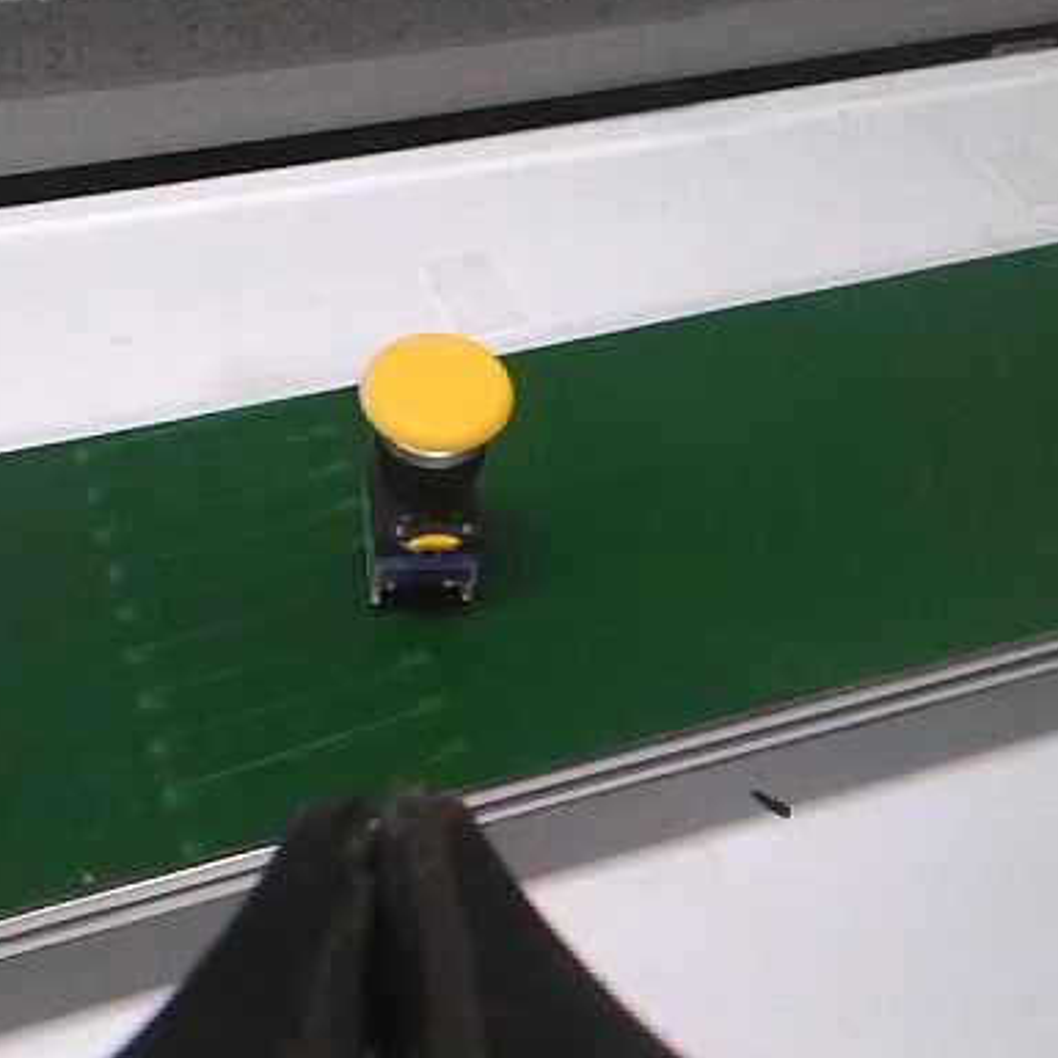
- the yellow button near <439, 395> range from camera: 32.6 cm
- the yellow button near <439, 395> span across: 3.7 cm
